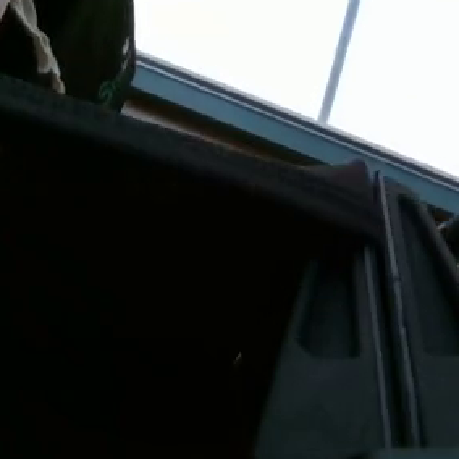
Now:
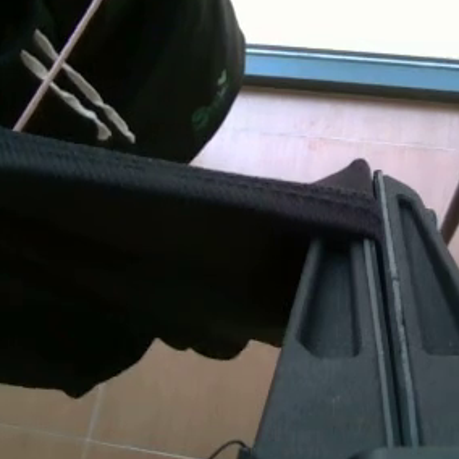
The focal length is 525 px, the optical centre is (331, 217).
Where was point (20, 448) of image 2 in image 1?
out of view
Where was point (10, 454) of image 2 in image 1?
out of view
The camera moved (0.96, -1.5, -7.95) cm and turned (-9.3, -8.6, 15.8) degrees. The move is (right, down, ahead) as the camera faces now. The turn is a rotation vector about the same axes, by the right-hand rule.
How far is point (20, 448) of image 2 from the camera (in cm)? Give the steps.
In image 1: out of view, so can't triangulate
Depth by eye ≈ 122.3 cm
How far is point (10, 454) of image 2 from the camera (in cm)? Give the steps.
In image 1: out of view, so can't triangulate
Depth by eye ≈ 122.0 cm
